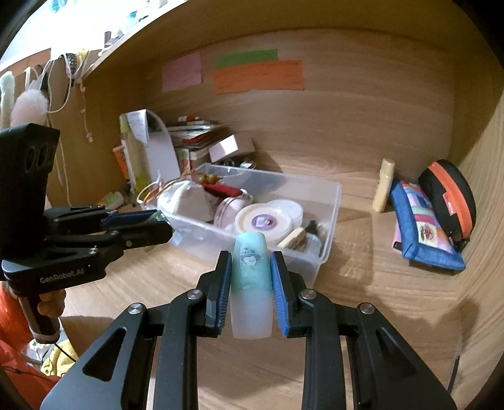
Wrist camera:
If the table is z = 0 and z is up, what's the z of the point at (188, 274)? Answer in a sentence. Relative to the table, the height of the point at (188, 274) is 0 mm.
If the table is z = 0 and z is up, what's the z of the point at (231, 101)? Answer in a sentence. Relative to the table, the height of the point at (231, 101) is 192 mm.
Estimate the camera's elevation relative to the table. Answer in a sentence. The lens's height over the table is 203 mm.
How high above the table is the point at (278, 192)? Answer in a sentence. Relative to the table, the height of the point at (278, 192) is 41 mm.
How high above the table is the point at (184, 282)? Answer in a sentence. Measured up from the table, the point at (184, 282) is at 0 mm.
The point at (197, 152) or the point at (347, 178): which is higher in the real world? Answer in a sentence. Of the point at (197, 152) and the point at (347, 178), the point at (197, 152) is higher.
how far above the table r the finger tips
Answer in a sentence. To bring its tips level with the table, the hand must descend 101 mm.
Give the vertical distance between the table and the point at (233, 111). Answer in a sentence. The point at (233, 111) is 168 mm above the table.
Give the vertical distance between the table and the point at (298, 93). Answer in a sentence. Relative to the table, the height of the point at (298, 93) is 203 mm.
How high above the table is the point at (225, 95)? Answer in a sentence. The point at (225, 95) is 208 mm above the table.
